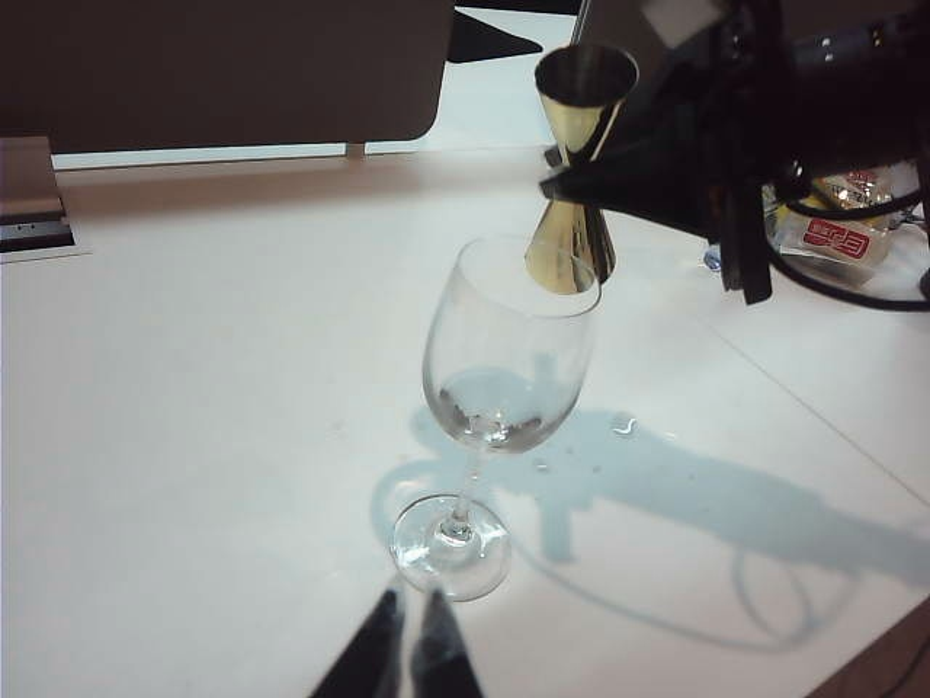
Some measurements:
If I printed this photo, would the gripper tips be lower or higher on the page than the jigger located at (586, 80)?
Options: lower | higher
lower
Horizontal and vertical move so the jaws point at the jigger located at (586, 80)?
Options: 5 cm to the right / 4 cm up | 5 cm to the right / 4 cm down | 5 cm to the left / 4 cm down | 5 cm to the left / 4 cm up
5 cm to the right / 4 cm up
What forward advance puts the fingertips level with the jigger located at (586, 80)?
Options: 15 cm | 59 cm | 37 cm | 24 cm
24 cm
